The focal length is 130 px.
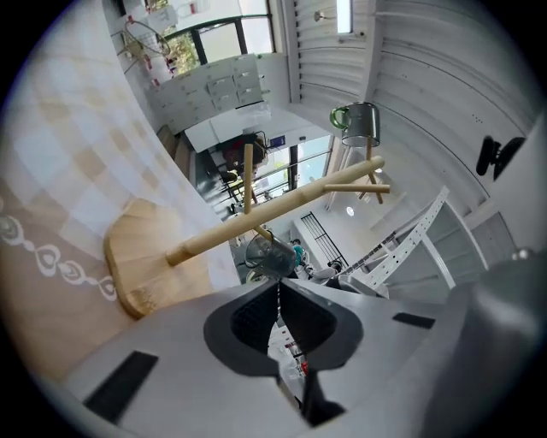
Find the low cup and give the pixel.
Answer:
(269, 255)

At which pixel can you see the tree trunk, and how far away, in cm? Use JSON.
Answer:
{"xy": [273, 210], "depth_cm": 13.6}

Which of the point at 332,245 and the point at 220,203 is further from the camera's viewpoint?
the point at 332,245

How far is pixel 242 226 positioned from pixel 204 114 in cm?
265.4

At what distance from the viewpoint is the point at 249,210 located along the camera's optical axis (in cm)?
13.3

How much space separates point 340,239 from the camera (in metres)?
6.331

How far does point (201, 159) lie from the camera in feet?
7.633

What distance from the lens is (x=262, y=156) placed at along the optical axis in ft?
8.756

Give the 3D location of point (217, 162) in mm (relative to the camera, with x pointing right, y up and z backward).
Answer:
(-1418, 1265, -2840)

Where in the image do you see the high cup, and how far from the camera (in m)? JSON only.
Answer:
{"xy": [359, 125], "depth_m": 0.130}

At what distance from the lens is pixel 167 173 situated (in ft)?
0.672

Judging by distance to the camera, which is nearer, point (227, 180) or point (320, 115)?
point (320, 115)

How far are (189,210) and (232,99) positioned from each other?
255.8 cm

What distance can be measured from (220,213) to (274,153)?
274.7 cm

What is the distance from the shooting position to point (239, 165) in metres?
2.662

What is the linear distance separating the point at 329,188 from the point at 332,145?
5782mm

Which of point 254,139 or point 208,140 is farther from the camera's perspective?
point 254,139

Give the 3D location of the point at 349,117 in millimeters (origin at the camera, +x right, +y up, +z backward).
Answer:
(98, 130, -134)

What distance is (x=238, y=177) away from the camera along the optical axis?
3389 mm

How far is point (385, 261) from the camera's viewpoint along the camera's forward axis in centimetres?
33.5
